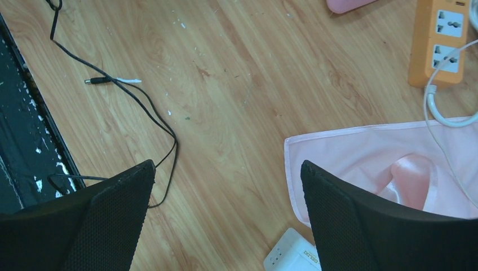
To spot the pink cloth @ x=385, y=157 near the beginning of an edge-to-edge sweep of the photo, should the sweep begin at the right or left edge? -> Right
If someone accidentally deleted half the image and the orange power strip @ x=440, y=30 vanished, which half went, left or right? -> Right
